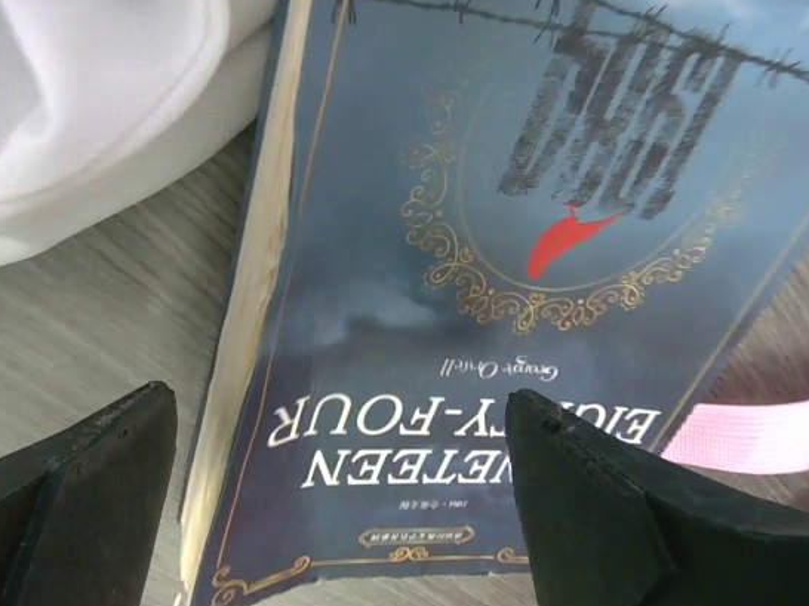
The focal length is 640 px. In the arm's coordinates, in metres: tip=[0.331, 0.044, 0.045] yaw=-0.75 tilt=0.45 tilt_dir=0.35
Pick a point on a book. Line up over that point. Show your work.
Book: pixel (565, 141)
Spot straight below the gripper: (334, 388)
Offset right in the picture: about 0.048 m
Offset up in the picture: about 0.057 m
Picture right, in the arm's axes = (cos(yaw), sin(yaw)) = (cos(-0.75), sin(-0.75)) = (0.732, -0.682)
Picture up, in the arm's axes = (-sin(yaw), cos(yaw)) = (0.682, 0.732)
Move = offset right * picture right + offset up * picture up = 0.048 * (0.732, -0.682) + 0.057 * (0.682, 0.732) = (0.074, 0.009) m
Goal = tip + move = (0.331, 0.044) + (0.074, 0.009) = (0.405, 0.053) m
Length of the move = sqrt(0.074^2 + 0.009^2) = 0.075 m
Lined up already (within 0.02 m)? 0.075 >= 0.02, so no
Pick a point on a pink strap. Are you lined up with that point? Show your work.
Pink strap: pixel (740, 439)
Spot straight below the gripper: (334, 388)
Offset right in the picture: about 0.152 m
Offset up in the picture: about -0.058 m
Picture right, in the arm's axes = (cos(yaw), sin(yaw)) = (cos(-0.75), sin(-0.75)) = (0.732, -0.682)
Picture up, in the arm's axes = (-sin(yaw), cos(yaw)) = (0.682, 0.732)
Move = offset right * picture right + offset up * picture up = 0.152 * (0.732, -0.682) + (-0.058) * (0.682, 0.732) = (0.072, -0.146) m
Goal = tip + move = (0.331, 0.044) + (0.072, -0.146) = (0.403, -0.102) m
Length of the move = sqrt(0.072^2 + (-0.146)^2) = 0.163 m
Lined up (within 0.02 m)? 0.163 >= 0.02, so no
